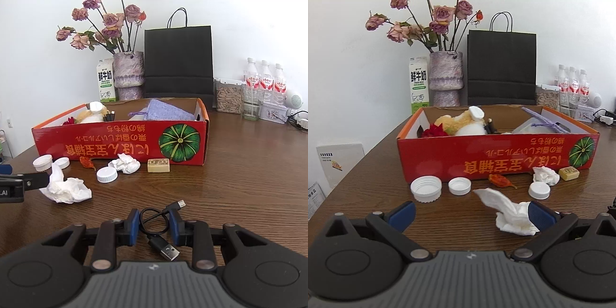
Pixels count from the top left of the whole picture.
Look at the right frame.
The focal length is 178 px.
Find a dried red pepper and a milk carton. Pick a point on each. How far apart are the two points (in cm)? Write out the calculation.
Dried red pepper: pixel (501, 181), depth ≈ 23.9 cm
Milk carton: pixel (418, 85), depth ≈ 61.1 cm
Gap in the image plane ≈ 39.2 cm
Depth gap = 61.1 - 23.9 = 37.2 cm
Distance = √(gap in the image plane² + depth gap²) = √(39.2² + 37.2²) = 54.0 cm
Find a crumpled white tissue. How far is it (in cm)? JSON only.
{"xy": [511, 215], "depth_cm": 16.4}
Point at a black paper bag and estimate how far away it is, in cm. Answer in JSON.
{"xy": [501, 69], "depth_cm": 57.7}
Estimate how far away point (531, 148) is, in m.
0.24
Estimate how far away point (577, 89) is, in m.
0.65
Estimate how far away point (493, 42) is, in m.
0.54
